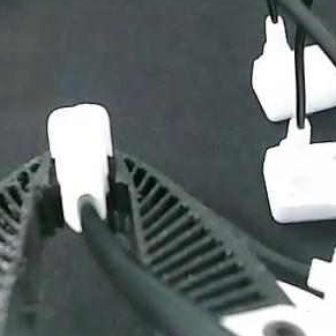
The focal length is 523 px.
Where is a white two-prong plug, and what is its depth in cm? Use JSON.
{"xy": [79, 135], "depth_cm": 12.7}
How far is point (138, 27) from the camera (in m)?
0.33
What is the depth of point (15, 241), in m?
0.10
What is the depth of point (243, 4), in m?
0.33
